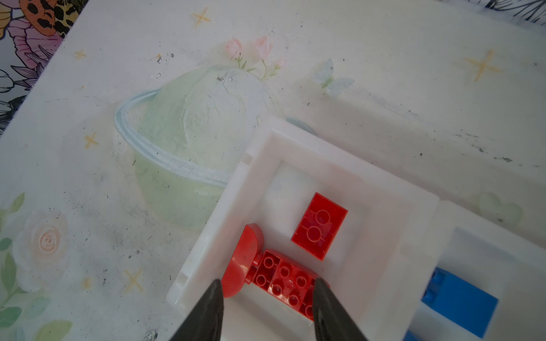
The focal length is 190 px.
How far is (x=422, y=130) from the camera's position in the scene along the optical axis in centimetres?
19.2

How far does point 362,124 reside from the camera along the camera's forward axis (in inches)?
7.98

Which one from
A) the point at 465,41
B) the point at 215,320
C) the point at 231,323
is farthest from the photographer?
the point at 465,41

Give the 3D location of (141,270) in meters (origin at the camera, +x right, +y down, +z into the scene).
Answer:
(-0.146, 0.099, 0.221)

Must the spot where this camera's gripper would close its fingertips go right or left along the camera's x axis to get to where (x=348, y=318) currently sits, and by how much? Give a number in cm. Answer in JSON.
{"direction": "right", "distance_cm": 3.0}

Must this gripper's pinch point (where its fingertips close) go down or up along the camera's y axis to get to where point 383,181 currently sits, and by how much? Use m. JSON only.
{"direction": "up", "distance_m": 0.049}

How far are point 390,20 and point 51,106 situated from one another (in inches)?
18.44

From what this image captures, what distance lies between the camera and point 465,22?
20.1 centimetres

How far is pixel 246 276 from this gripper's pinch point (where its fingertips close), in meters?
0.087

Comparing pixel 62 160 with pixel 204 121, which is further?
pixel 62 160

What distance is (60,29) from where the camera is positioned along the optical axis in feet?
1.083

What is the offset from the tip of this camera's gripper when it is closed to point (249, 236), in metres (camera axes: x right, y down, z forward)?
(-0.016, -0.002, 0.079)

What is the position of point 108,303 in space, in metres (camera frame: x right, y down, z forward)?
(-0.187, 0.135, 0.222)

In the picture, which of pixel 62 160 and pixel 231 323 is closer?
pixel 231 323

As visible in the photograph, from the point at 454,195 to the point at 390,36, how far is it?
0.560ft

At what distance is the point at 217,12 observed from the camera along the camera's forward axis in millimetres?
257

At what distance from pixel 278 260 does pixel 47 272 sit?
0.301m

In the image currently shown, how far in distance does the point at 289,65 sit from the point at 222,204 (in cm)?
18.1

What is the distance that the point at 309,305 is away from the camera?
0.167 meters

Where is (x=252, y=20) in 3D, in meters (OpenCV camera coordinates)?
(-0.021, -0.192, 0.246)

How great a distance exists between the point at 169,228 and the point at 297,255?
0.149 metres

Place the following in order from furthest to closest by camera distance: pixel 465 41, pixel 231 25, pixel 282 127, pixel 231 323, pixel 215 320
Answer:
pixel 231 25 → pixel 465 41 → pixel 231 323 → pixel 282 127 → pixel 215 320

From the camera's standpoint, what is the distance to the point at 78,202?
0.821ft

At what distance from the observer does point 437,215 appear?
0.110 meters

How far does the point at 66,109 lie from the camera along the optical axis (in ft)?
0.913

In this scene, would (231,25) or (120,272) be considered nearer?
(120,272)

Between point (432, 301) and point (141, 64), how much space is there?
0.410 metres
